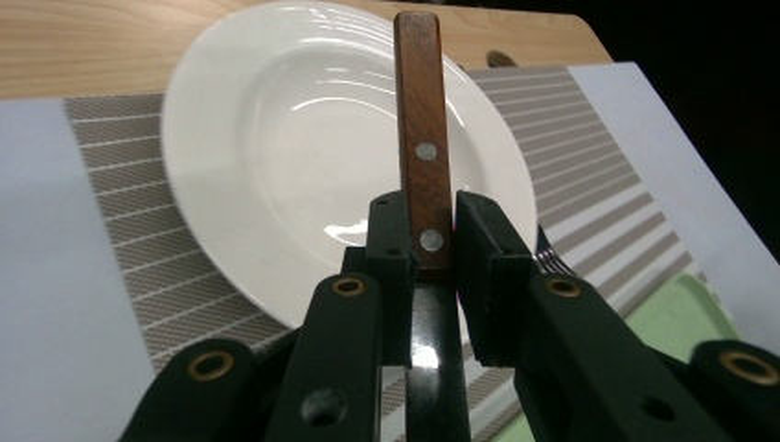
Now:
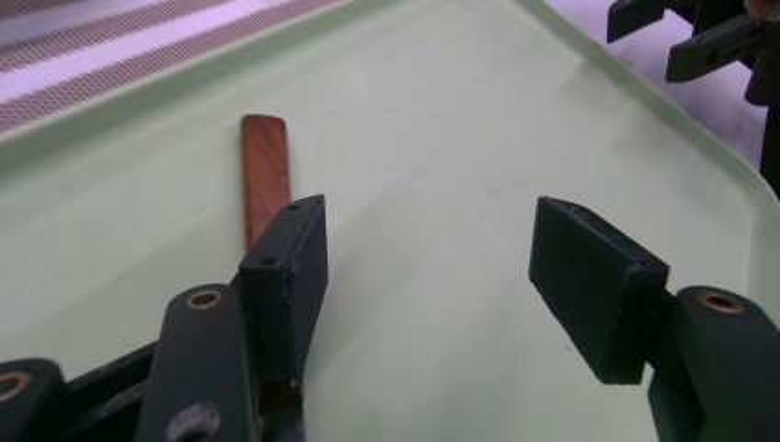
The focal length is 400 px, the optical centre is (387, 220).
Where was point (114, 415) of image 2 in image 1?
on the gripper
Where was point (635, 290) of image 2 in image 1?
on the gripper
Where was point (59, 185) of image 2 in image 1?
out of view
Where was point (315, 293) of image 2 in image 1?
on the gripper
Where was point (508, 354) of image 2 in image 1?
out of view
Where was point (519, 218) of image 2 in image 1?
out of view
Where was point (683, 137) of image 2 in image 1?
out of view
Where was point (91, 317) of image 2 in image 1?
out of view
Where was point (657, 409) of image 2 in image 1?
on the gripper
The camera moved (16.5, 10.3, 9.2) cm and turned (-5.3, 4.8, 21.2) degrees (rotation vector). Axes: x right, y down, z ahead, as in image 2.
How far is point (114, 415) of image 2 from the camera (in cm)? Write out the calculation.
Same point in image 1: it moves with the camera, so can't triangulate
Depth ≈ 5.9 cm
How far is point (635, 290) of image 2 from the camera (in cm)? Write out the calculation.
Same point in image 1: it moves with the camera, so can't triangulate
Depth ≈ 6.8 cm
